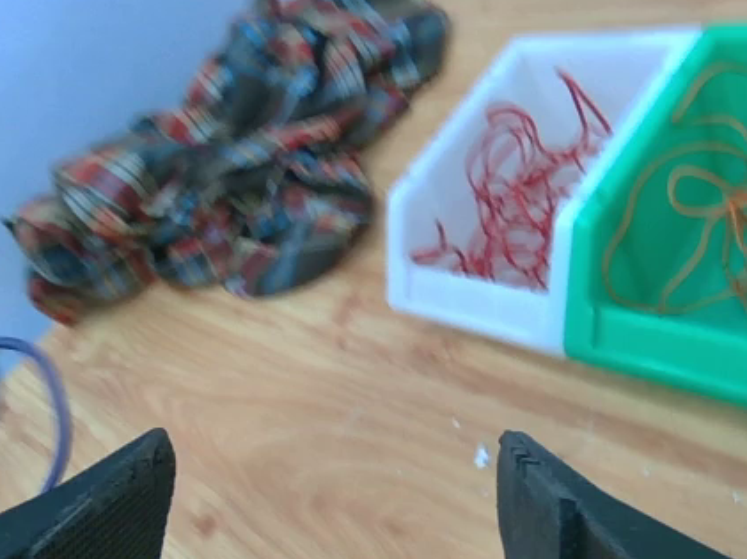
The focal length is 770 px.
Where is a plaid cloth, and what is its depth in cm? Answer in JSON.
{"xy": [226, 196], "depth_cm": 58.3}
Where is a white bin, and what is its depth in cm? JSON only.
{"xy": [616, 62], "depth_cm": 42.4}
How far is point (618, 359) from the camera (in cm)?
34.4
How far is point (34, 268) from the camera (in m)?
0.635
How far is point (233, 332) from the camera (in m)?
0.564
